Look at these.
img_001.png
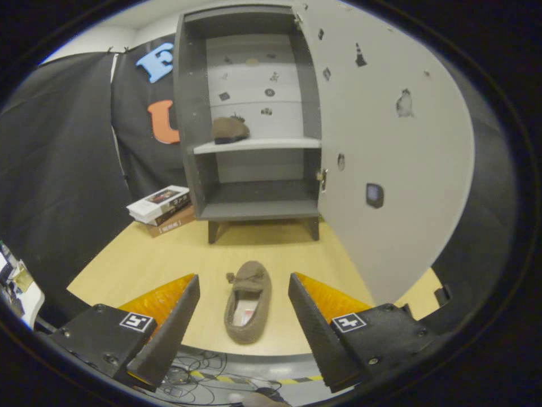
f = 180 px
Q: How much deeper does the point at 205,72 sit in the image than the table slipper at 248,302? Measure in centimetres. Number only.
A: 18.4
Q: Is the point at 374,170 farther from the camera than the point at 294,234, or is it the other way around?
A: point at 294,234
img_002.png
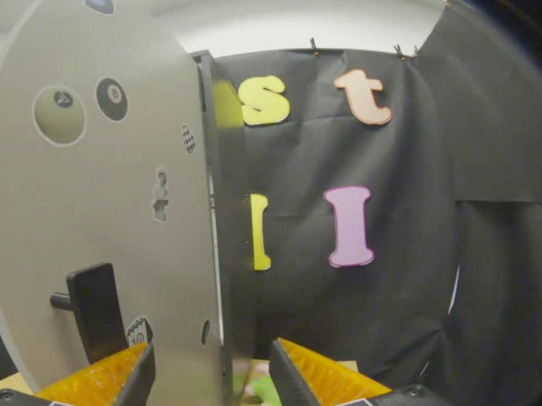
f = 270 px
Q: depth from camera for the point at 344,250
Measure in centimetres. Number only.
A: 87.7
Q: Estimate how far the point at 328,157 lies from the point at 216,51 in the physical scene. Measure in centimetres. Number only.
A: 71.2
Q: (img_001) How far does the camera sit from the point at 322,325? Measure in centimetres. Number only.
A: 7.1
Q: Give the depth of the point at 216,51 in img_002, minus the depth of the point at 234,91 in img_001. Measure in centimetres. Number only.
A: 40.7
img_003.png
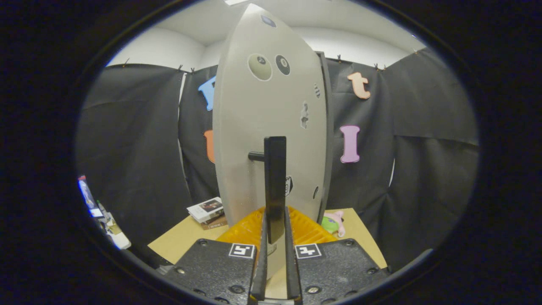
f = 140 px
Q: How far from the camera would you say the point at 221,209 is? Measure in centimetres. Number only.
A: 34.9
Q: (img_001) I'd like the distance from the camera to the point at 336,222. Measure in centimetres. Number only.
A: 38.5
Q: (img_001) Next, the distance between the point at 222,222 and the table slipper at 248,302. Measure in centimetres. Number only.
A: 42.4
